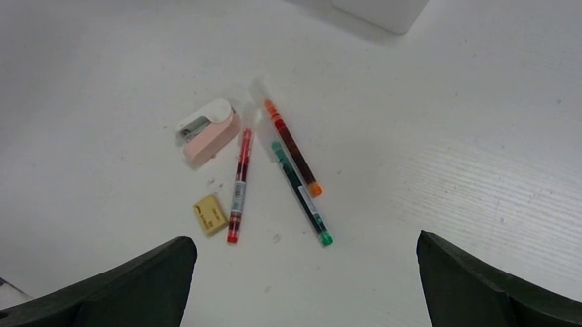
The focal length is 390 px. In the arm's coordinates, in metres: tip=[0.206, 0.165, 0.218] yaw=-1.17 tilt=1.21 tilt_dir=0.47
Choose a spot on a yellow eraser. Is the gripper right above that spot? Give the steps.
Yellow eraser: at (210, 214)
Where the gripper would land: (359, 288)
Offset right in the image: about -0.134 m
Offset up in the image: about 0.070 m
Image right, in the arm's axes = (cos(yaw), sin(yaw)) = (cos(-1.17), sin(-1.17)) = (0.390, -0.921)
Image up, in the arm's axes = (-sin(yaw), cos(yaw)) = (0.921, 0.390)
Move = offset right * image right + offset up * image up = -0.134 * (0.390, -0.921) + 0.070 * (0.921, 0.390) = (0.012, 0.151) m
Goal = tip + move = (0.206, 0.165) + (0.012, 0.151) = (0.218, 0.316) m
Distance to move = sqrt(0.012^2 + 0.151^2) = 0.151 m
Lined up (within 0.02 m)? 0.151 >= 0.02, so no
